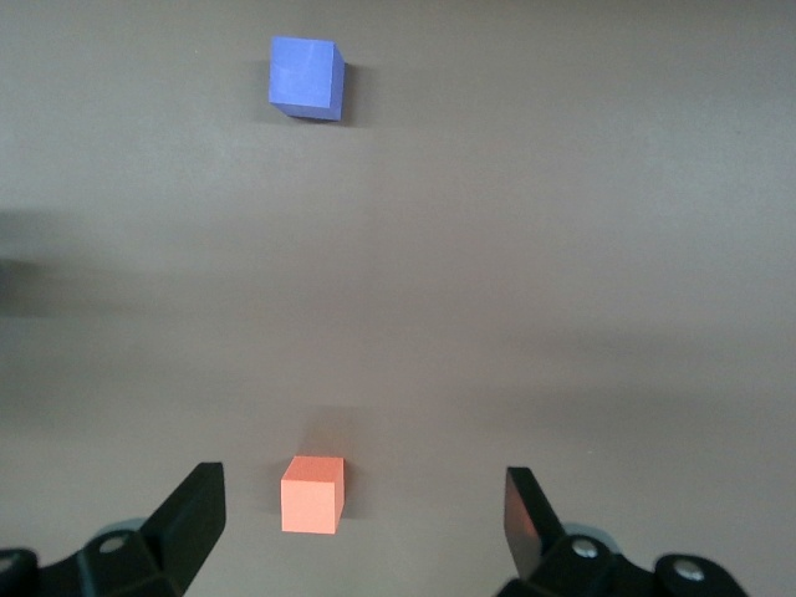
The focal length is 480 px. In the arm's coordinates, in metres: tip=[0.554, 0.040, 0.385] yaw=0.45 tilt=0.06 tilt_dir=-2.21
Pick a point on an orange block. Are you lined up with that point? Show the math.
Orange block: pixel (312, 495)
Spot straight below the gripper: (406, 304)
Offset right in the image ≈ -0.104 m
Offset up in the image ≈ -0.206 m
Image right, in the arm's axes = (cos(yaw), sin(yaw)) = (cos(0.45), sin(0.45)) = (0.900, 0.435)
Image up, in the arm's axes = (-sin(yaw), cos(yaw)) = (-0.435, 0.900)
Move = offset right × image right + offset up × image up = -0.104 × (0.900, 0.435) + (-0.206) × (-0.435, 0.900) = (-0.004, -0.231) m
Target = tip + move = (0.554, 0.040) + (-0.004, -0.231) = (0.550, -0.191) m
Length of the move = √((-0.004)² + (-0.231)²) = 0.231 m
Lined up (within 0.02 m)? 0.231 ≥ 0.02, so no
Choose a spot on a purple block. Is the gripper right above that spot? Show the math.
Purple block: pixel (304, 76)
Spot straight below the gripper: (406, 304)
Offset right in the image ≈ -0.092 m
Offset up in the image ≈ 0.228 m
Image right, in the arm's axes = (cos(yaw), sin(yaw)) = (cos(0.45), sin(0.45)) = (0.900, 0.435)
Image up, in the arm's axes = (-sin(yaw), cos(yaw)) = (-0.435, 0.900)
Move = offset right × image right + offset up × image up = -0.092 × (0.900, 0.435) + 0.228 × (-0.435, 0.900) = (-0.182, 0.165) m
Target = tip + move = (0.554, 0.040) + (-0.182, 0.165) = (0.372, 0.205) m
Length of the move = √((-0.182)² + 0.165²) = 0.246 m
Lined up (within 0.02 m)? 0.246 ≥ 0.02, so no
